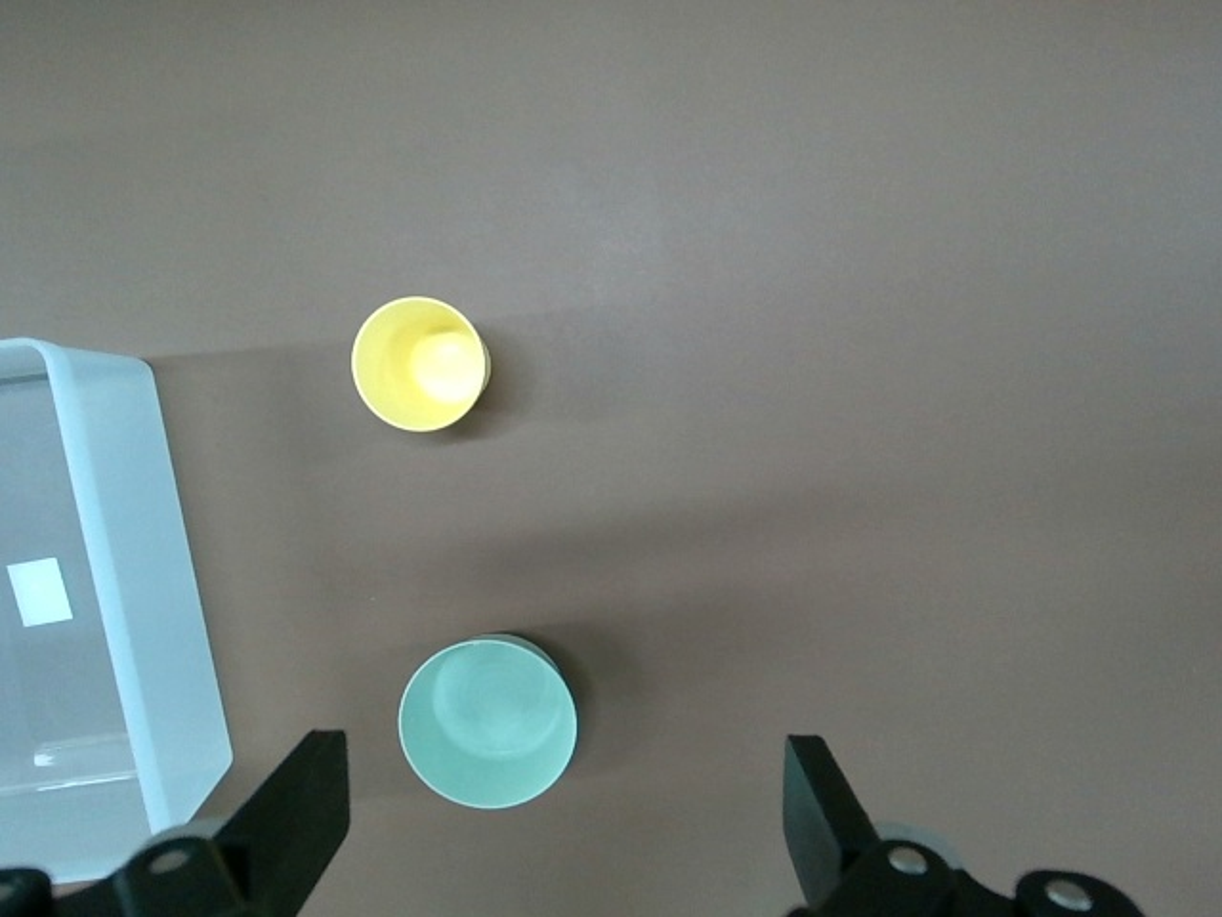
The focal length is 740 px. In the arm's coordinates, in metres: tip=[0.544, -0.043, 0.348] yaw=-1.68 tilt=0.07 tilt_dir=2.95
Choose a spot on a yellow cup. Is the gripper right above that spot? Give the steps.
Yellow cup: pixel (422, 367)
Where the gripper would land: (605, 475)
Gap right in the picture: about -0.122 m
Gap up in the picture: about 0.077 m
Picture right, in the arm's axes = (cos(yaw), sin(yaw)) = (cos(-1.68), sin(-1.68)) = (-0.109, -0.994)
Picture up, in the arm's axes = (-sin(yaw), cos(yaw)) = (0.994, -0.109)
Move = gap right * picture right + gap up * picture up = -0.122 * (-0.109, -0.994) + 0.077 * (0.994, -0.109) = (0.090, 0.113) m
Target = tip + move = (0.544, -0.043) + (0.090, 0.113) = (0.634, 0.070) m
Distance to move = sqrt(0.090^2 + 0.113^2) = 0.144 m
Lined up (within 0.02 m)? 0.144 >= 0.02, so no
